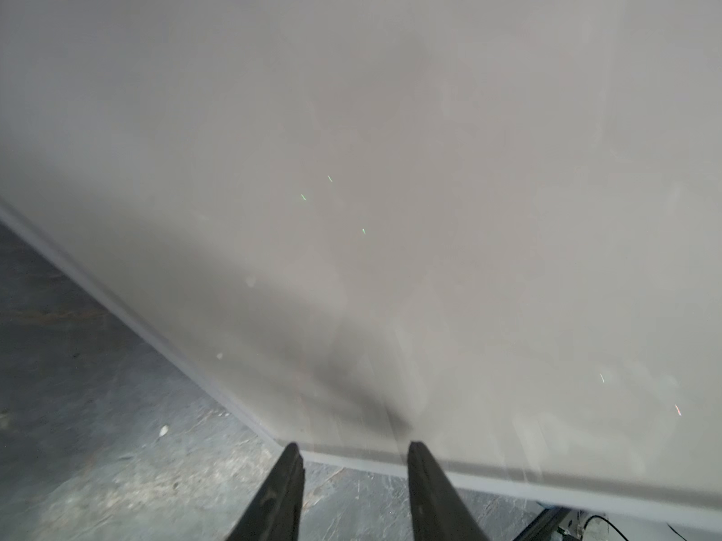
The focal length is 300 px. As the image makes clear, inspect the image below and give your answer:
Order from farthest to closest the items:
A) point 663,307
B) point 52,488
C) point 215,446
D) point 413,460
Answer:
point 215,446 > point 52,488 > point 413,460 > point 663,307

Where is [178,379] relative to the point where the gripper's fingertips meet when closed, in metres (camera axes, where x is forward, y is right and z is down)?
(0.036, -0.078, -0.007)

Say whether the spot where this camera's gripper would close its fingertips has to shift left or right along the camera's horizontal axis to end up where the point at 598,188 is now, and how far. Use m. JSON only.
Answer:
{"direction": "right", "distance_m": 0.043}

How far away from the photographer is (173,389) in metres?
0.129

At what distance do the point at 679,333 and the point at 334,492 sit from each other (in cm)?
18.7

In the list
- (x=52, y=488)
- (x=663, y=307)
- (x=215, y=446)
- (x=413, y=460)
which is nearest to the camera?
(x=663, y=307)

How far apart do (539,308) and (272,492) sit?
0.070m

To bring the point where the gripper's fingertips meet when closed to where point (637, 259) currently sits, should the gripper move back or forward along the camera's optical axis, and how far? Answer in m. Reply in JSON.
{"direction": "back", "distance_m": 0.040}

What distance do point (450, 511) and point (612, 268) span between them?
0.054 meters

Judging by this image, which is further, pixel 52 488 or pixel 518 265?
pixel 52 488

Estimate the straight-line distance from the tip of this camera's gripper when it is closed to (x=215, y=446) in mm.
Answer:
84

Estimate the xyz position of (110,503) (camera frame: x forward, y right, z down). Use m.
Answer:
(0.114, -0.097, 0.085)

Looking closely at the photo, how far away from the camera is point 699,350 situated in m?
0.055

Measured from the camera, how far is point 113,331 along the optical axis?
0.381 ft

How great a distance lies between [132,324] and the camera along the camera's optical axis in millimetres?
120

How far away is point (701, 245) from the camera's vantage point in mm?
51

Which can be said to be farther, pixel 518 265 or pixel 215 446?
pixel 215 446

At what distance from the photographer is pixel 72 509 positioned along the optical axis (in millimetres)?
107

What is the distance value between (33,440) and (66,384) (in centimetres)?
1.8

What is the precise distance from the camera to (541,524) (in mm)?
372

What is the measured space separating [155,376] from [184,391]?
14 millimetres

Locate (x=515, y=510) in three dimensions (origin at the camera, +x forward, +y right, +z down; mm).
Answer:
(334, 169, 248)

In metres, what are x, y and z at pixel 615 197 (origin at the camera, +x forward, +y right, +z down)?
(0.053, 0.043, -0.012)

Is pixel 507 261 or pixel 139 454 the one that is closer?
pixel 507 261

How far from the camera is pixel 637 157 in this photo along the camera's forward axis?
0.050 metres

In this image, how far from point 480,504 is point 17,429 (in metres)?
0.338

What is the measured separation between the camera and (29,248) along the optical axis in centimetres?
10.2
